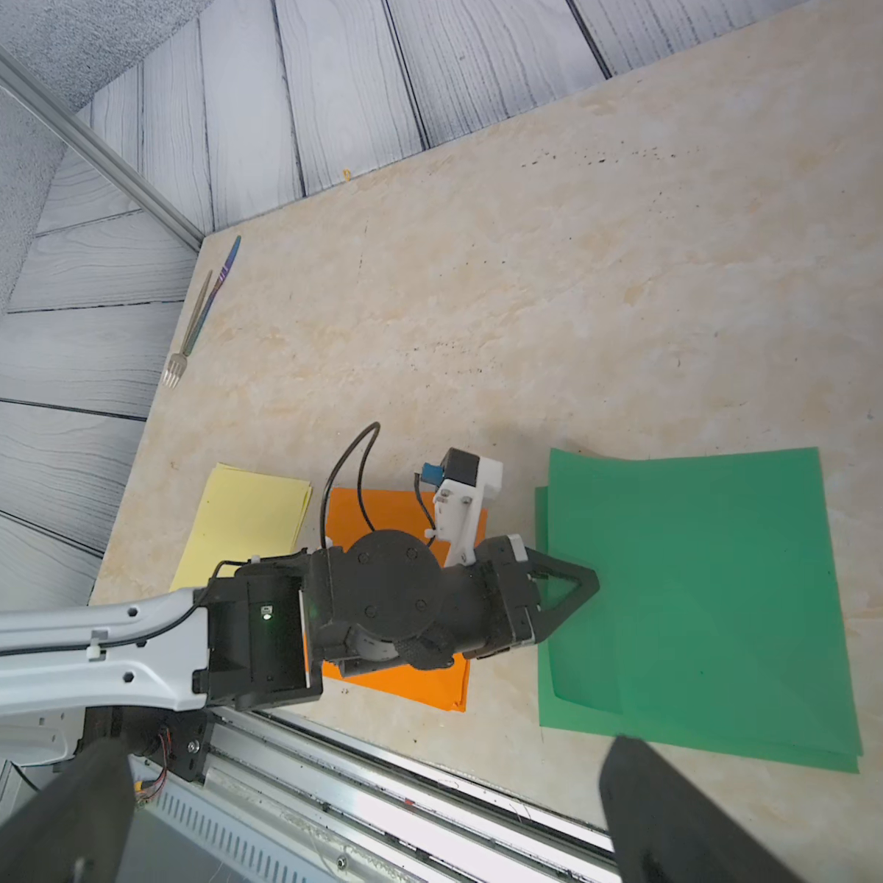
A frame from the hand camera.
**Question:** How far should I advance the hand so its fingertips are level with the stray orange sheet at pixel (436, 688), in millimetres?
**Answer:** 250mm

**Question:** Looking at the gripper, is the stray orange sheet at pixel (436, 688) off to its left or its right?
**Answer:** Right

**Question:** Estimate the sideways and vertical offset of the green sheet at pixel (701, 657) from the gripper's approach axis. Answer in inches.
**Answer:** 9.1in right, 7.3in down

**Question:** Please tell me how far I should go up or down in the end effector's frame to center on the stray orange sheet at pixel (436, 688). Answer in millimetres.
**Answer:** 279mm down

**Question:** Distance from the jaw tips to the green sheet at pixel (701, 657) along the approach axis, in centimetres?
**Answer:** 19.6cm

